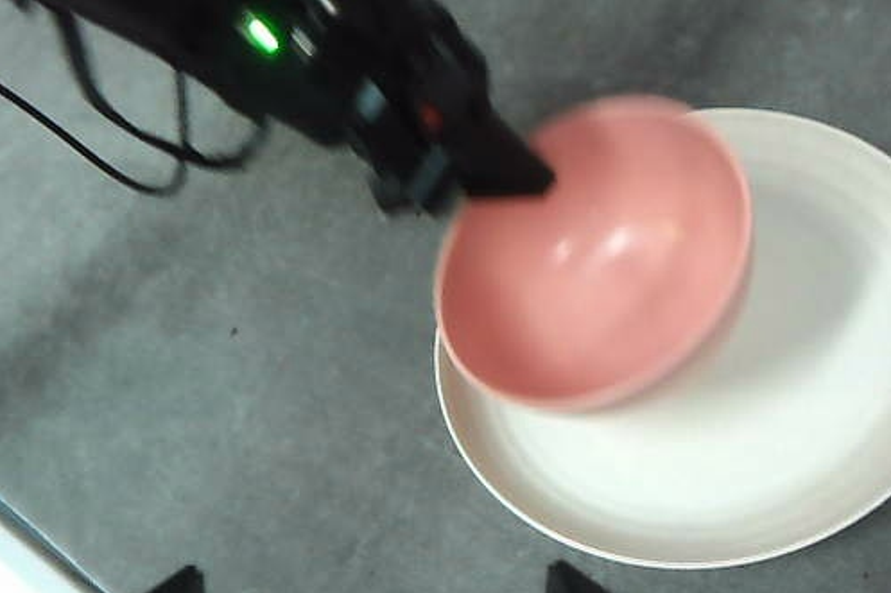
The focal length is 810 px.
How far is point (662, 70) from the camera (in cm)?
40.7
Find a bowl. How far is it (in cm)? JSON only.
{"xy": [592, 258], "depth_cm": 33.9}
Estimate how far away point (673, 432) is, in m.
0.333
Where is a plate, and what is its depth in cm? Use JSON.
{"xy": [787, 438], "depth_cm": 31.3}
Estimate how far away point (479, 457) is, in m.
0.347
